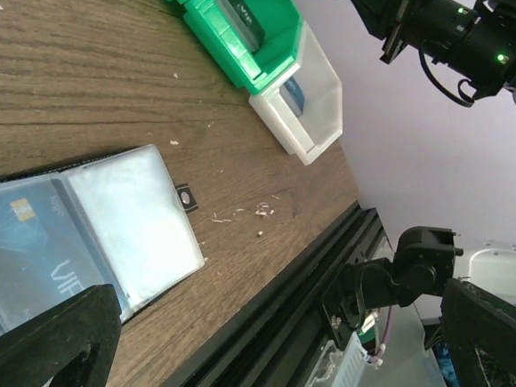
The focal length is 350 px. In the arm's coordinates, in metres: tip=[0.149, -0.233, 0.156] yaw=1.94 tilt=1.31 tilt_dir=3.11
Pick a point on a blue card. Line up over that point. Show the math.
Blue card: at (34, 245)
Where the gripper would land: (19, 363)
Gap right in the image: about -0.021 m (as if seen from straight overhead; perspective puts the point's pixel right of the landing spot)
Gap up in the image: about 0.049 m
Image right, in the arm's axes = (cos(yaw), sin(yaw)) = (cos(1.94), sin(1.94)) = (-0.361, 0.933)
Image up, in the arm's axes = (-sin(yaw), cos(yaw)) = (-0.933, -0.361)
Move = gap right * image right + gap up * image up = -0.021 * (-0.361, 0.933) + 0.049 * (-0.933, -0.361) = (-0.038, -0.037) m
Goal = tip + move = (0.149, -0.233) + (-0.038, -0.037) = (0.111, -0.270) m
Length of the move = sqrt((-0.038)^2 + (-0.037)^2) = 0.053 m
Lined up to begin with (within 0.02 m)? 0.053 >= 0.02, so no
